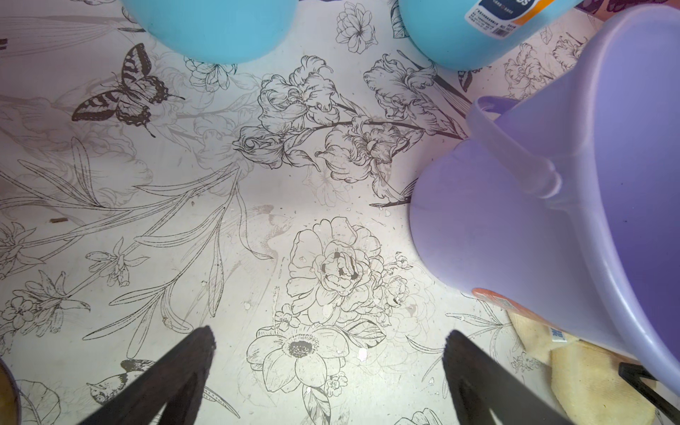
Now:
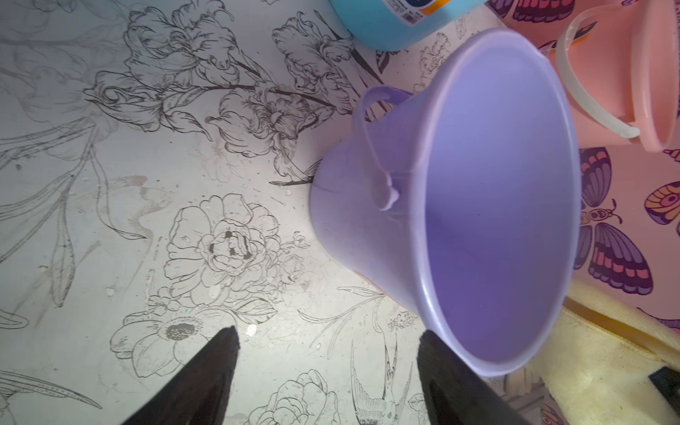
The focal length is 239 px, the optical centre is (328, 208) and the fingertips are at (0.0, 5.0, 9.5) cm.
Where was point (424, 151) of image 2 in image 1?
[588, 130]
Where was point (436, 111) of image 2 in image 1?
[592, 89]
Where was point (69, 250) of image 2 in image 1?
[220, 269]
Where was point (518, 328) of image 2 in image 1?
out of view
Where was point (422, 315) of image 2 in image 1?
[613, 322]
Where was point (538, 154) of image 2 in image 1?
out of view
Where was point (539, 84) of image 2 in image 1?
out of view
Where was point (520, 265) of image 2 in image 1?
out of view
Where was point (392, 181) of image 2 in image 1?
[554, 166]
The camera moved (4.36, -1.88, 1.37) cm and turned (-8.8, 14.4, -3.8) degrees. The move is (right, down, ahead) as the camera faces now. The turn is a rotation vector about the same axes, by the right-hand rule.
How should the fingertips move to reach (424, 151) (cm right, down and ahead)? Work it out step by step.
Match in image 1: (588, 130)
Lens distortion: small
Corrected for the turn = (588, 130) rotated by (8.8, -14.4, 3.8) degrees = (497, 121)
Shift in x = 497 - 424 = 73 px
Pixels from centre = 497 - 328 = 169 px
Depth = (focal length · move right - pixels from centre · move ahead) / shift = (239 · 4.36 - 169 · 1.37) / 73 = (1042.04 - 231.53) / 73 = 810.51 / 73 = 11.1 cm
Right of the camera ≈ 4.5 cm
Down from the camera ≈ -2.5 cm
From the fingertips = (right, down, depth) - fingertips = (4.5, -2.5, 11.1) - (0.0, 5.0, 9.5) = (4.5, -7.5, 1.6) cm
Would closing now pinch that exact spot? no
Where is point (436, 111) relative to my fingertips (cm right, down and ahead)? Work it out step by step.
Match in image 1: (592, 89)
Lens distortion: small
Corrected for the turn = (592, 89) rotated by (8.8, -14.4, 3.8) degrees = (506, 85)
Shift in x = 506 - 436 = 70 px
Pixels from centre = 506 - 328 = 178 px
Depth = (focal length · move right - pixels from centre · move ahead) / shift = (239 · 4.36 - 178 · 1.37) / 70 = (1042.04 - 243.86) / 70 = 798.18 / 70 = 11.4 cm
Right of the camera ≈ 5.2 cm
Down from the camera ≈ -4.4 cm
From the fingertips = (right, down, depth) - fingertips = (5.2, -4.4, 11.4) - (0.0, 5.0, 9.5) = (5.2, -9.4, 1.9) cm
Would closing now pinch that exact spot? no
